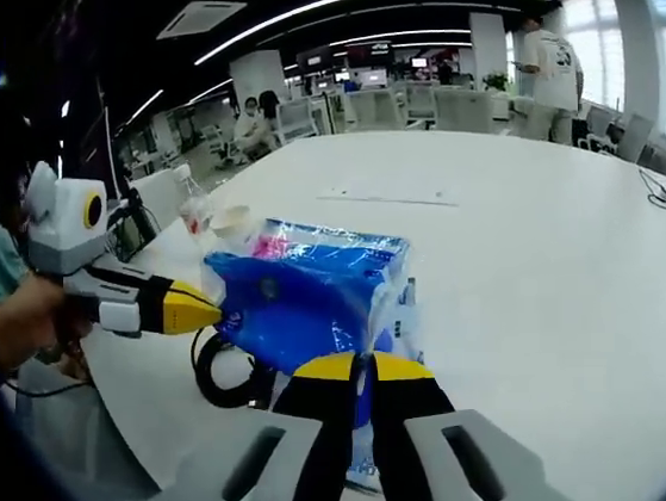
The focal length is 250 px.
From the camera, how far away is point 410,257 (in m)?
0.335

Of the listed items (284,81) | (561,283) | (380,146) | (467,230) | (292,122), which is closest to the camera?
(561,283)

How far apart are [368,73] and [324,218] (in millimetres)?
3265

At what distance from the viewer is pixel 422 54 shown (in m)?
4.311

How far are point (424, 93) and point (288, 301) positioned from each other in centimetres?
323.2

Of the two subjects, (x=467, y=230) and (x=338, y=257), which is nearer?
(x=338, y=257)

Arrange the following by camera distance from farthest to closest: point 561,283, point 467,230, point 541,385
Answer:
point 467,230, point 561,283, point 541,385

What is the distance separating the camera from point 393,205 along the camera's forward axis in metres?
0.452

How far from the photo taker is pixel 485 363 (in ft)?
0.629

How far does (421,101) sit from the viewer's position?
2.555m

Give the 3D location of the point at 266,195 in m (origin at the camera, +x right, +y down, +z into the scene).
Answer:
(-0.174, -0.141, 0.624)

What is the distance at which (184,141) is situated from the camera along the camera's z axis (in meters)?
4.835

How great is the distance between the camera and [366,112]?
1.818 meters

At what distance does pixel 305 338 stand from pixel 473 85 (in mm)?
6249

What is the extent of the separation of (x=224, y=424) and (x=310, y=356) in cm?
16.2

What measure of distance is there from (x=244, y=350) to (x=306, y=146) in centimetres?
94.6

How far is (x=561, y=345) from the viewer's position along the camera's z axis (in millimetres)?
167

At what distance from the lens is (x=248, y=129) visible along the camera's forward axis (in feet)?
10.021

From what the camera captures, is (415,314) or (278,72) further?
(278,72)

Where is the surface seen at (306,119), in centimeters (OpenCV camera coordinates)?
(-36.4, -163.8, 286.2)

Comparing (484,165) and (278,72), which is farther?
(278,72)

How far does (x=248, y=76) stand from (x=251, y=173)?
226.23 inches

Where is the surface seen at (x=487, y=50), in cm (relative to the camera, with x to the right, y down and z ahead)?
(314.9, -426.6, 327.0)
